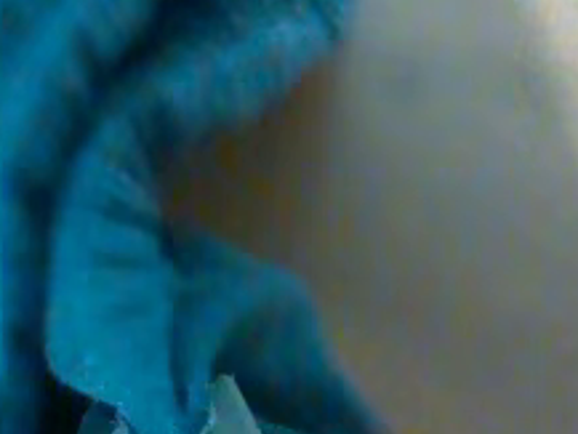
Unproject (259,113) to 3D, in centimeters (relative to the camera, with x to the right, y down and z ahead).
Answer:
(-1.5, -5.0, 41.1)

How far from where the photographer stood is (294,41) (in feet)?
1.295

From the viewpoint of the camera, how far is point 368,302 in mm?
380

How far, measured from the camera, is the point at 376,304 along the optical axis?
0.380 metres

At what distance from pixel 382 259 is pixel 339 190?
3.7 centimetres

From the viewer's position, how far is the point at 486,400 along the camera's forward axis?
1.206 ft

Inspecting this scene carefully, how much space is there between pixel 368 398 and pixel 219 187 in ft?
0.364

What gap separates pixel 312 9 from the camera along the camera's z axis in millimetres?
404

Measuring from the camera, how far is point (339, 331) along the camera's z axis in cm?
37.5

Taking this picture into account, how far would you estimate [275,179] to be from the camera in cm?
39.9

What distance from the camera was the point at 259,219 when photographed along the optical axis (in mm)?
391

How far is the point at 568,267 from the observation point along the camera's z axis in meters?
0.389

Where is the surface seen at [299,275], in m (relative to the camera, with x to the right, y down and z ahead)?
(0.003, 0.025, 0.383)

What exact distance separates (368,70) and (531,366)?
0.150m

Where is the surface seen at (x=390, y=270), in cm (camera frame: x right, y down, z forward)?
(4.2, 2.2, 38.6)
